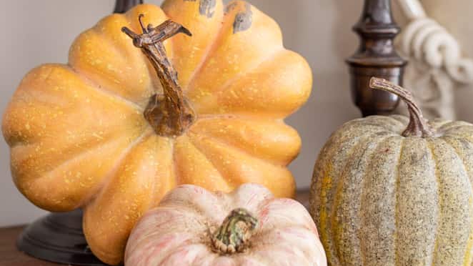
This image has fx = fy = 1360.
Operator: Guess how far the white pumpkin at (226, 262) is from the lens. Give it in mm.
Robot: It's roughly 642 mm from the lens.
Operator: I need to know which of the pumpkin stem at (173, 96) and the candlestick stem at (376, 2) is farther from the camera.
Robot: The candlestick stem is further away.
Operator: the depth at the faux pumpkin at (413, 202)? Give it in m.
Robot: Looks like 0.691 m.
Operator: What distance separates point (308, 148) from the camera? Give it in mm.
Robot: About 961 mm.
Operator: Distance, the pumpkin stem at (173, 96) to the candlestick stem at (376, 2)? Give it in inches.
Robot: Estimated: 7.0 in.
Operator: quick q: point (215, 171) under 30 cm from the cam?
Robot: no
